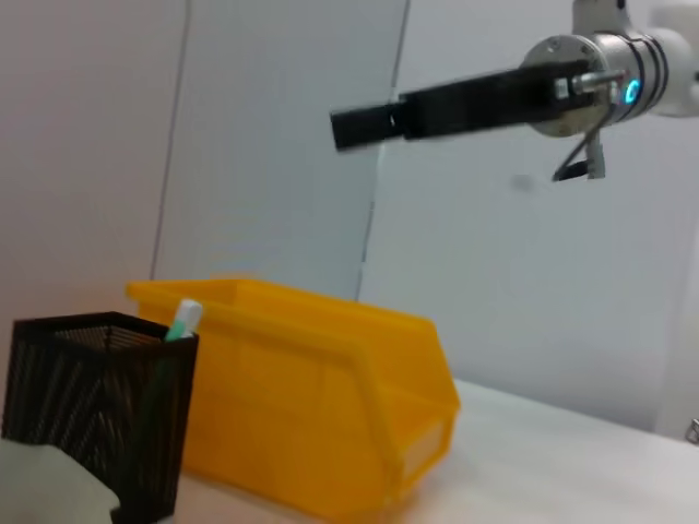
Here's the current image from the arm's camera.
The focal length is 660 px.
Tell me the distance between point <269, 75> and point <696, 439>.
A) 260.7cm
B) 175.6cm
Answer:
B)
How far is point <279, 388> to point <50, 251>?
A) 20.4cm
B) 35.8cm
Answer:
A)
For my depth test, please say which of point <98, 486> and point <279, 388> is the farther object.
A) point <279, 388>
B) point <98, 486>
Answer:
A)
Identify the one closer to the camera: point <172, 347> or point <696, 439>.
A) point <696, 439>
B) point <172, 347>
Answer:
B)
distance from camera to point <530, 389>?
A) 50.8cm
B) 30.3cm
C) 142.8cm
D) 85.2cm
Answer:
D)
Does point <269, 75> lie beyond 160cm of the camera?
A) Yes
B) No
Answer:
B)
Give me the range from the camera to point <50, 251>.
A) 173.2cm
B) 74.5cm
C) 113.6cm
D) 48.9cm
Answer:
D)
